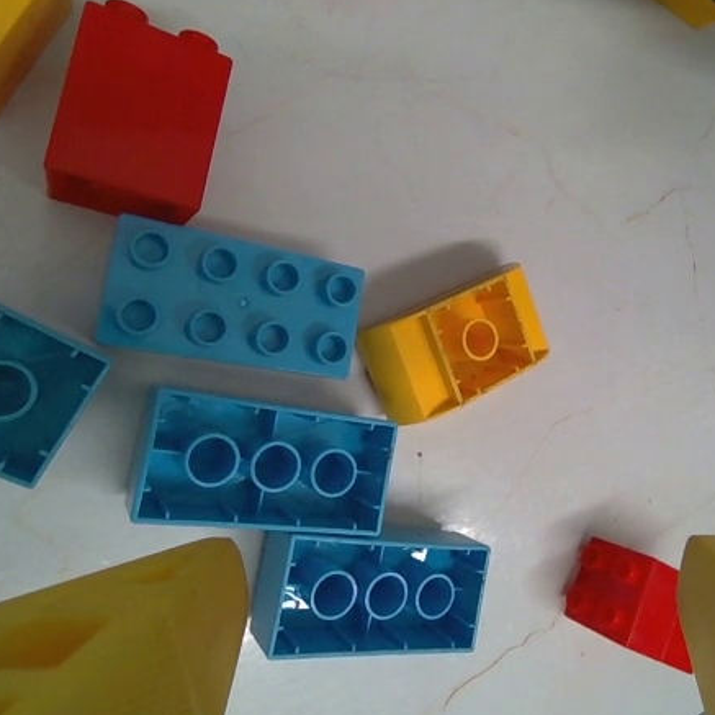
Prompt: Tell me: which way should the gripper move sideways to line up with the blue brick seen at 372,596, left or right?
1: left
2: right
Response: 1

Prompt: which way does the small red brick seen at 629,596 need to move to get to the blue brick seen at 372,596? left or right?
1: right
2: left
Response: 2

Prompt: Moving the gripper 6 in ahead, are its fingertips left short of the small red brick seen at 629,596?
1: Yes
2: No
Response: 2

